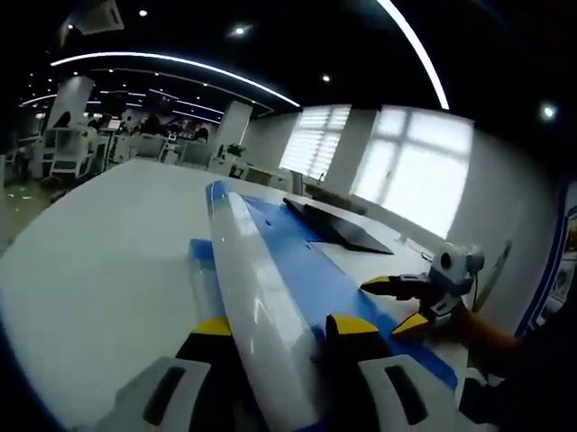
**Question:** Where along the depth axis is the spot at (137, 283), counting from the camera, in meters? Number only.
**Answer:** 0.13

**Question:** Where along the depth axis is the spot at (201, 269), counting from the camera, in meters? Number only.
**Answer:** 0.20

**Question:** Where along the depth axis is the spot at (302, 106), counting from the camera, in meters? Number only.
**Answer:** 4.17

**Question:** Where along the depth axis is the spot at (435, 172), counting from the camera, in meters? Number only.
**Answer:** 1.85

